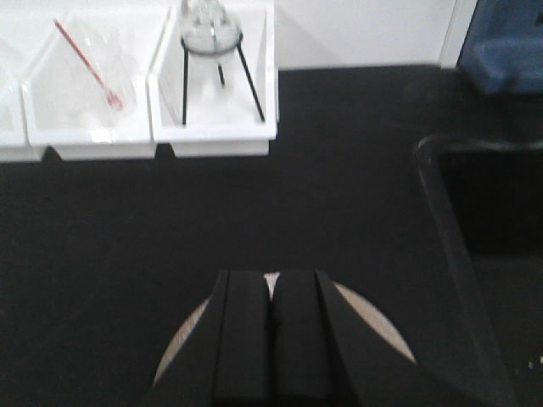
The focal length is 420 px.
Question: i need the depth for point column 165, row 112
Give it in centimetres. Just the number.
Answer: 53.6

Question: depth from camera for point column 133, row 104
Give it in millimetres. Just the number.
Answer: 660

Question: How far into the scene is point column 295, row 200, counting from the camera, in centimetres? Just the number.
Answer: 52.3

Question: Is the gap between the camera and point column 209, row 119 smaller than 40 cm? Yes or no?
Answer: No.

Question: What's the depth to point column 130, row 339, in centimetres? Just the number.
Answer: 42.2

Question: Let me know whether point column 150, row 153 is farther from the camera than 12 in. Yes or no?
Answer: Yes.

